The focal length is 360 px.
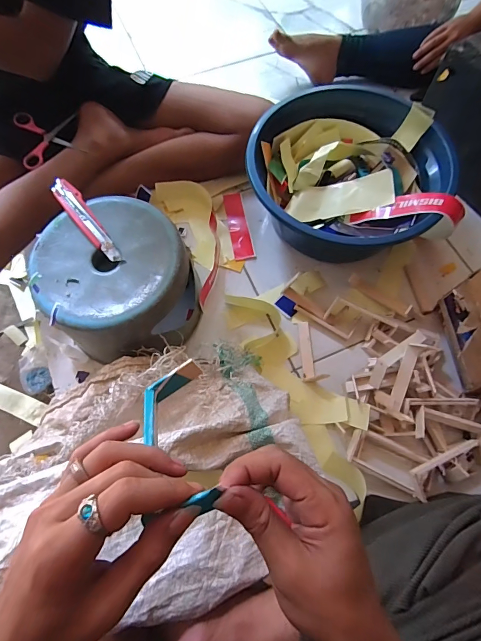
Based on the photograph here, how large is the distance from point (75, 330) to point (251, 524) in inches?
15.33

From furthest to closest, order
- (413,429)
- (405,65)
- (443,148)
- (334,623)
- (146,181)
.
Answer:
(405,65)
(146,181)
(443,148)
(413,429)
(334,623)

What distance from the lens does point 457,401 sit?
56.6 centimetres

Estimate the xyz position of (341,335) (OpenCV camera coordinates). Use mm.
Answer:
(179, 27, 641)

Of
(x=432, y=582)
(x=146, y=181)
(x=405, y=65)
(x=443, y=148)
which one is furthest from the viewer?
(x=405, y=65)

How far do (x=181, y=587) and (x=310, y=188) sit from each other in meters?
0.664

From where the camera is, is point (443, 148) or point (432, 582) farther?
point (443, 148)

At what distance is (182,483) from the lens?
0.217 metres

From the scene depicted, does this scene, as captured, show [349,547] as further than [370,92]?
No

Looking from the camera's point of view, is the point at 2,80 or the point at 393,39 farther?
the point at 393,39

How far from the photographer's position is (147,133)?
72.9 centimetres

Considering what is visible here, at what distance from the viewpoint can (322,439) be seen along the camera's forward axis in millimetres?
586

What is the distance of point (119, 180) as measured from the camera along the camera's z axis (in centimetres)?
72.2

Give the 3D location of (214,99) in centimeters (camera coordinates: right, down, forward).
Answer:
(-5.0, -43.0, 70.2)

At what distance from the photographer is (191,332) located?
65.5 cm

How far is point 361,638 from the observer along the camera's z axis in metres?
0.205

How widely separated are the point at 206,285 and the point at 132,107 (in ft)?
1.289

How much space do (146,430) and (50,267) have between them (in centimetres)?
36.3

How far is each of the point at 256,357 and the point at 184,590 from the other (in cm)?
33.7

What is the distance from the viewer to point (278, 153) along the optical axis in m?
0.684

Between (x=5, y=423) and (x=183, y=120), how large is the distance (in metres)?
0.704

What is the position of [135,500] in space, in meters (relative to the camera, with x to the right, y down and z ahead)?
(-0.058, 0.099, 0.199)

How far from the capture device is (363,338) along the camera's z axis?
645 mm
